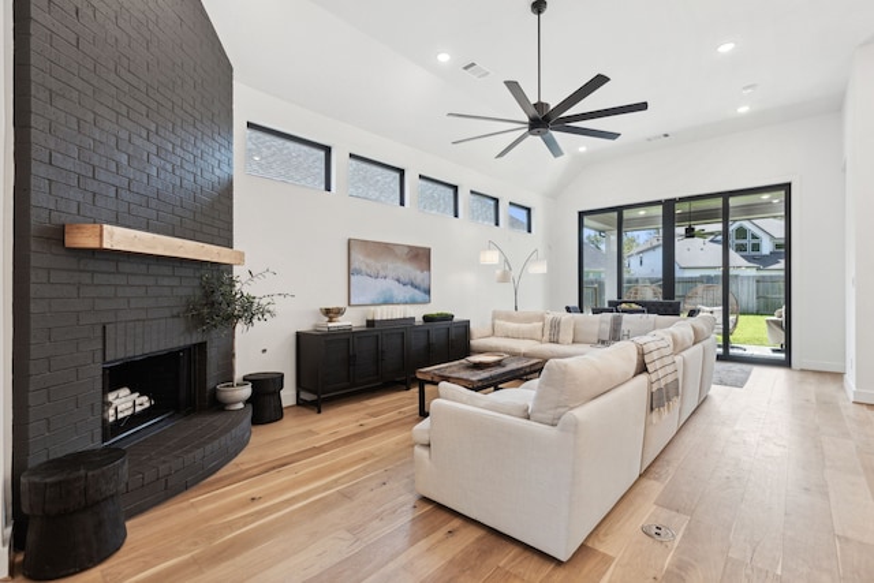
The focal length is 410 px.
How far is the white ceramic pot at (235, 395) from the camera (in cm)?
336.7
